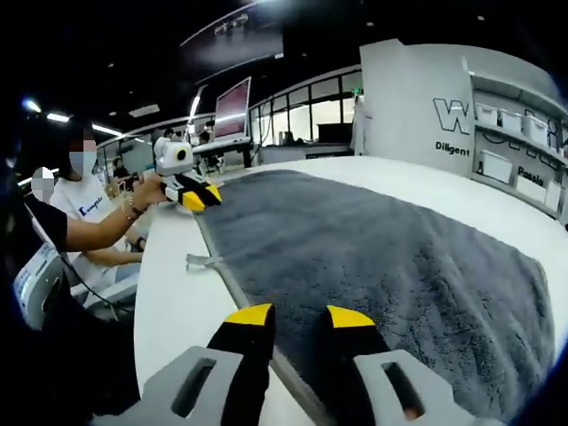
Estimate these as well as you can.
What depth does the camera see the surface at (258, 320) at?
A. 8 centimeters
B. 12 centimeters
A

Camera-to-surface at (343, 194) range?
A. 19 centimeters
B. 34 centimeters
B

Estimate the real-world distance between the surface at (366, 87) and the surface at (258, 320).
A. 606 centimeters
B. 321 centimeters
B

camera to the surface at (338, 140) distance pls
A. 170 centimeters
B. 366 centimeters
B

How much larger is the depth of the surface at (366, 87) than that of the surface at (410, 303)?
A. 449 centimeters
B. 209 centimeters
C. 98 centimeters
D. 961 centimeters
B

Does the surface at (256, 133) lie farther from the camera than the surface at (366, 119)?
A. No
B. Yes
B

